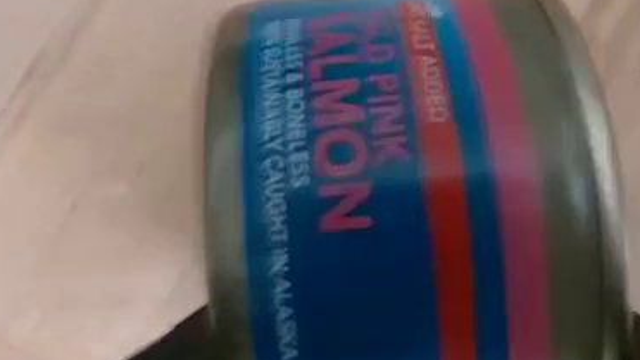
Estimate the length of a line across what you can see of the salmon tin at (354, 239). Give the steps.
Real size ≈ 4.9 cm
Edge pixels: (207, 249), (618, 223)
Size in pixels = sqrt((618 - 207)^2 + (249 - 223)^2) = 412 px
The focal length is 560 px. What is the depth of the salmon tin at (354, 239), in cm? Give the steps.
Distance = focal length * real size / size in pixels = 560 * 4.9 / 412 = 6.7 cm
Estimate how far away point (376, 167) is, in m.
0.065
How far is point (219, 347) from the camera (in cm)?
6.6
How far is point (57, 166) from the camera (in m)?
0.130
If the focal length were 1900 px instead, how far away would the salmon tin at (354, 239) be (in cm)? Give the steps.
Distance = focal length * real size / size in pixels = 1900 * 4.9 / 412 = 22.6 cm
